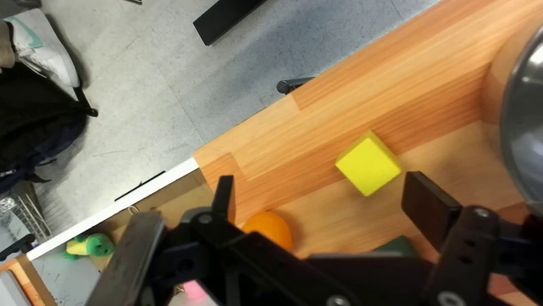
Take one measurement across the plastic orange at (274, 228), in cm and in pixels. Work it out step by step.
True size ≈ 3.6 cm
Opposite edges: (249, 218), (292, 236)
Size in pixels = √((292 - 249)² + (236 - 218)²) = 47 px
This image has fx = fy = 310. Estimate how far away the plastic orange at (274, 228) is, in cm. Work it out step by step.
Depth = focal length × true size / size in pixels = 310 × 3.6 / 47 = 23.7 cm
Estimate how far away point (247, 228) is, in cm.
24.0
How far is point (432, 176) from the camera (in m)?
0.208
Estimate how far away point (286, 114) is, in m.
0.232
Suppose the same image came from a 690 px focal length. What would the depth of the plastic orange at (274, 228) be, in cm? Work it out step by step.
Depth = focal length × true size / size in pixels = 690 × 3.6 / 47 = 52.9 cm
